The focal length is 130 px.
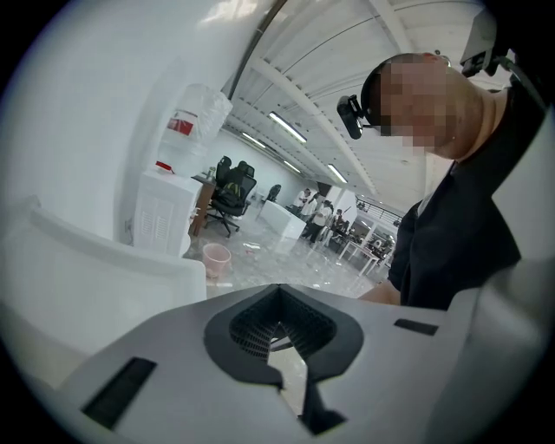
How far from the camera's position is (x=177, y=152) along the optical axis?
0.477 metres

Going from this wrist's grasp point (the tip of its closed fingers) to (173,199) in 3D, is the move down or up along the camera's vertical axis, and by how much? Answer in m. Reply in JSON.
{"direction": "up", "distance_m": 0.167}

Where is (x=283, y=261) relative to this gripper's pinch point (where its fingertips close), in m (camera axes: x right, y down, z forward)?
(0.082, 0.619, 2.155)

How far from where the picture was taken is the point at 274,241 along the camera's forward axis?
2920 millimetres

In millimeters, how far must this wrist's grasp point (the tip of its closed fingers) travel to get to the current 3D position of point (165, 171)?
738

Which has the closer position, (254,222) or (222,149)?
(254,222)

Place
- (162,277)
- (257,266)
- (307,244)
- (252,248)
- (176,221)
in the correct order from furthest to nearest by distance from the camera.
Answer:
(307,244), (252,248), (257,266), (176,221), (162,277)

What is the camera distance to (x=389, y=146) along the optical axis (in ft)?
6.356

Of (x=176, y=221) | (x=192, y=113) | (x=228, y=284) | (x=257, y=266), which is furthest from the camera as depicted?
(x=257, y=266)

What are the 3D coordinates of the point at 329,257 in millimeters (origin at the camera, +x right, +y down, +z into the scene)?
(1564, 1041, 3732)

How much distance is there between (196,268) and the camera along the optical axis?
24.6cm

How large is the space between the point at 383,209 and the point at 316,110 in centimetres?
428.4

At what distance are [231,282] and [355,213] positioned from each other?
527.2cm

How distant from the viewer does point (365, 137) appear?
2201 mm

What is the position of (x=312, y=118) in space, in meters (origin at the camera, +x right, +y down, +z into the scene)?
(0.737, -2.252, 2.309)

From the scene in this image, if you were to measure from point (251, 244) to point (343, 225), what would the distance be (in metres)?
3.835

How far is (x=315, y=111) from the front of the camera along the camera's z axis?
7.088 ft

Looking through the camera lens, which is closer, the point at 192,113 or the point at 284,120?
the point at 192,113

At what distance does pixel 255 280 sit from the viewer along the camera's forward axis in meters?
1.452

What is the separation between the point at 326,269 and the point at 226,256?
2402 millimetres

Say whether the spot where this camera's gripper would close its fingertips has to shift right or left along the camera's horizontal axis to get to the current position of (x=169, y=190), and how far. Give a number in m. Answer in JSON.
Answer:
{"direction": "left", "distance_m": 0.513}

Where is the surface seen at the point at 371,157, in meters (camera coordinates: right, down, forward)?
(2.387, -1.695, 2.722)

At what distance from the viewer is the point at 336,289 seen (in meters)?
2.184

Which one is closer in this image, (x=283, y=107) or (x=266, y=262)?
(x=266, y=262)

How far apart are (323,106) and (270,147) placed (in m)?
3.629

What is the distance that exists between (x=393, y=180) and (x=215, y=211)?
187.75 inches

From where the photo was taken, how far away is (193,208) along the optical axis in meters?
0.690
